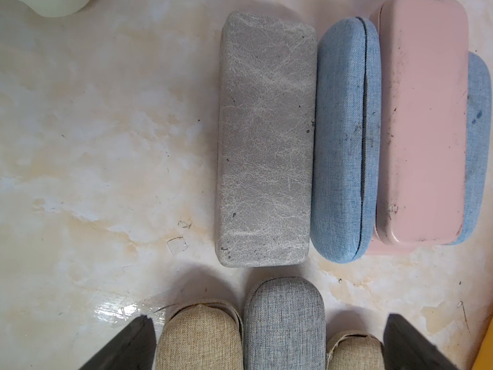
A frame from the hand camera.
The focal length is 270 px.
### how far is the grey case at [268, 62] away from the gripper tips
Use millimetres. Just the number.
149

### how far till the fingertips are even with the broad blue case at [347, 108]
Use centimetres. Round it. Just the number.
10

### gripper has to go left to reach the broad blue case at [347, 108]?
No

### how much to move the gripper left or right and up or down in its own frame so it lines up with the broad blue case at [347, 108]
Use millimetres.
right 52, up 53

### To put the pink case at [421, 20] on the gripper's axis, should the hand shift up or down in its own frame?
up

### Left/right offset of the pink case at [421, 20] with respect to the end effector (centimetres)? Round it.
right 10

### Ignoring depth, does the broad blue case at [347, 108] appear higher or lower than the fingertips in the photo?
Higher

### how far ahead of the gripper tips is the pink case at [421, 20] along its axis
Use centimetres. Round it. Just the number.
14

